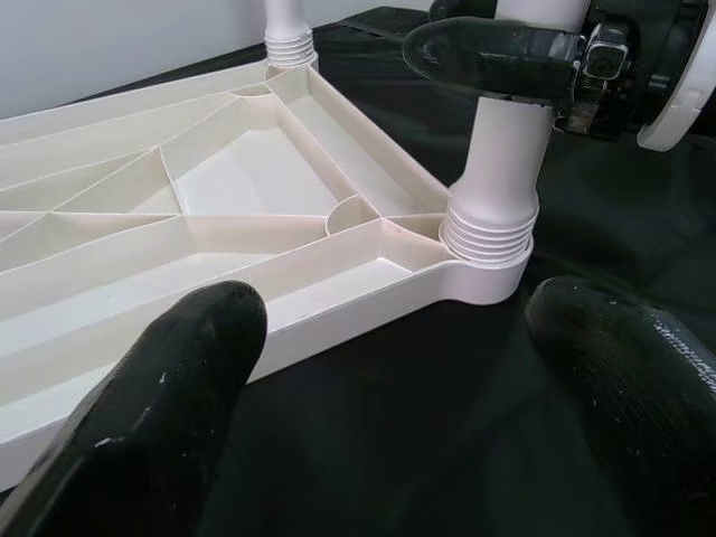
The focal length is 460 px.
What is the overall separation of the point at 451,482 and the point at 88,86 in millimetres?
470

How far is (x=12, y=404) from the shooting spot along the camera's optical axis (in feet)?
0.68

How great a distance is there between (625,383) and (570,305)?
1.7 centimetres

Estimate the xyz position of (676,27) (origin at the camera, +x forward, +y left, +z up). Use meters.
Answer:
(0.140, -0.097, 0.075)

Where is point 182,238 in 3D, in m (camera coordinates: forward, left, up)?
(0.266, 0.105, 0.018)

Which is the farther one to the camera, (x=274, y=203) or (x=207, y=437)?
(x=274, y=203)

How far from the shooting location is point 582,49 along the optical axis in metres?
0.15

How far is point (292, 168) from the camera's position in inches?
12.84

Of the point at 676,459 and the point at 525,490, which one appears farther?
the point at 525,490

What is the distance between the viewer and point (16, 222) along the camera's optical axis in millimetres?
271

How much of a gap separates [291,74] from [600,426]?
0.39 meters

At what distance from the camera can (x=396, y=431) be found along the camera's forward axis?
0.649 ft

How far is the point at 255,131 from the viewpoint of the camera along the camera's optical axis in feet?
1.20

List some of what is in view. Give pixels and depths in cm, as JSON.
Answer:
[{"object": "socket", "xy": [488, 229], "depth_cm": 22.1}]

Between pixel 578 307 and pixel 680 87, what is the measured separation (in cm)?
10.8

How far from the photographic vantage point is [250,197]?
1.002 feet

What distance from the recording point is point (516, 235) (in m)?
0.23

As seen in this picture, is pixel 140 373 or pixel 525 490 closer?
pixel 140 373
